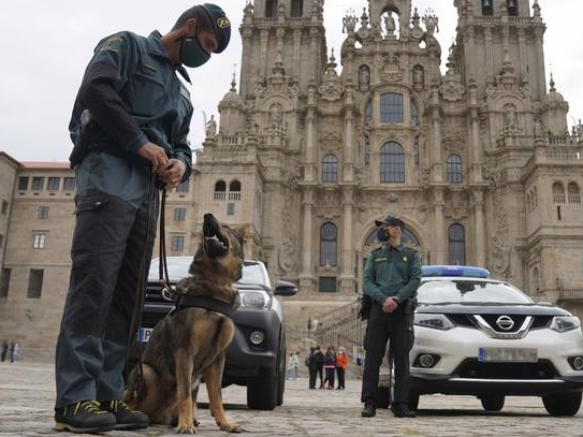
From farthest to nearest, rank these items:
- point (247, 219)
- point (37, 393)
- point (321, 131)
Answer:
point (321, 131)
point (247, 219)
point (37, 393)

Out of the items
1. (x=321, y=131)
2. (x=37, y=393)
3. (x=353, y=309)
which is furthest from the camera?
(x=321, y=131)

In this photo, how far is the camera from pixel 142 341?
6.63 m

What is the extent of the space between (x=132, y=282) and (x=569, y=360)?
516cm

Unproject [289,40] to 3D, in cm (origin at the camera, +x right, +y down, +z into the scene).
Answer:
(-16, -1309, 4576)

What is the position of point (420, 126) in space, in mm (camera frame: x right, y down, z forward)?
(8866, -6358, 43014)

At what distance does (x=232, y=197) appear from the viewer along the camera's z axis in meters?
37.1

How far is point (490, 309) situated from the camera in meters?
7.15

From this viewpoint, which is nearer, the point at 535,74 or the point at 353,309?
the point at 353,309

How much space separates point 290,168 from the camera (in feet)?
138

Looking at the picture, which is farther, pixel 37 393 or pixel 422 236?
pixel 422 236

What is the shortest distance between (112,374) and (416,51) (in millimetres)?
44418

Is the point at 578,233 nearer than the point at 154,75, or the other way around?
the point at 154,75

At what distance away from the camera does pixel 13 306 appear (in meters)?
39.2

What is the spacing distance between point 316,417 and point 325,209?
36.1m

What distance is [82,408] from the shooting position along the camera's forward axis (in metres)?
3.47

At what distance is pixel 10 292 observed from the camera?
39.5 meters

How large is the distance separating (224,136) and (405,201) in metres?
12.8

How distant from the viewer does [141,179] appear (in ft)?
13.4

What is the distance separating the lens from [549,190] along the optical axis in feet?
118

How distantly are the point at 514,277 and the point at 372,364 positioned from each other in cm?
3388

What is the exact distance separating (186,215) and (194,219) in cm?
94

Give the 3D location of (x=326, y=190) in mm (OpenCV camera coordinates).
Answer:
(2376, -1876, 41875)
